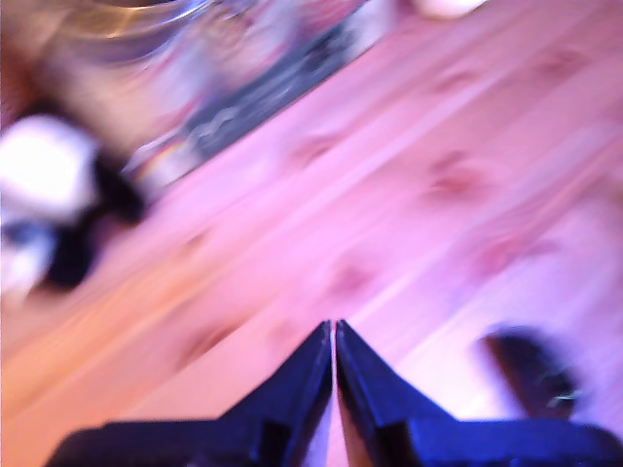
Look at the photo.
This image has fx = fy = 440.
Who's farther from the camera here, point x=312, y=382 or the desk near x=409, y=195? desk near x=409, y=195
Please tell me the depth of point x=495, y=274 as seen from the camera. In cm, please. 33.7
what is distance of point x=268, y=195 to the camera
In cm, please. 40.1
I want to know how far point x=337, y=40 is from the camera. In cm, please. 44.5
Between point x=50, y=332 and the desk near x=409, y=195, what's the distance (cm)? 31.5
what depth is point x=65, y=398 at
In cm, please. 32.1
